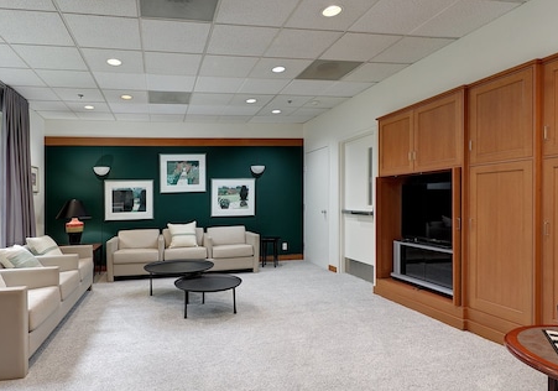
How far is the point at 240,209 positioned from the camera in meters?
7.79

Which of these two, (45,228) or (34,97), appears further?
(45,228)

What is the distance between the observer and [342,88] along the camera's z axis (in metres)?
5.72

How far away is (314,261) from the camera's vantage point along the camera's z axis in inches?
301

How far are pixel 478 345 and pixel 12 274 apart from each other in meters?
4.48

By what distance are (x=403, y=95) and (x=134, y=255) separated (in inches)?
185

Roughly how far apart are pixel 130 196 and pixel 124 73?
313cm

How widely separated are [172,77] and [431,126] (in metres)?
3.19

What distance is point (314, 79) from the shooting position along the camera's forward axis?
525cm

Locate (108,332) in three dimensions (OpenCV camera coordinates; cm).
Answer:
(-172, 138, 350)

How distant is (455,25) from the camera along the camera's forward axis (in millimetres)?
3897

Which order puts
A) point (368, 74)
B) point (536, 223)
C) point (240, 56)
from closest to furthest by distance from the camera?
point (536, 223) → point (240, 56) → point (368, 74)

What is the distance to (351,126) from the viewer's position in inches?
246

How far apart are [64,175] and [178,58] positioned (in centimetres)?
406

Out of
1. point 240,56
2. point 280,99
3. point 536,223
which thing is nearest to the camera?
point 536,223

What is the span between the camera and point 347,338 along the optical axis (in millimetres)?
3539

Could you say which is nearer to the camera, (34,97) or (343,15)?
(343,15)

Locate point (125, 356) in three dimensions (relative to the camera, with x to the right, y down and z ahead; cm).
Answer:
(-129, 136, 294)

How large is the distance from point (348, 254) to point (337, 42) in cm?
364

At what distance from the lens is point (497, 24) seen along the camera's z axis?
12.6ft

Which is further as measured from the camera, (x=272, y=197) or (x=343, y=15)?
(x=272, y=197)

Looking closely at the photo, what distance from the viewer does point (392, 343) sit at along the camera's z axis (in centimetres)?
345

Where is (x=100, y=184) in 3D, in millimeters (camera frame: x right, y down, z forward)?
(-3505, -205, 6958)
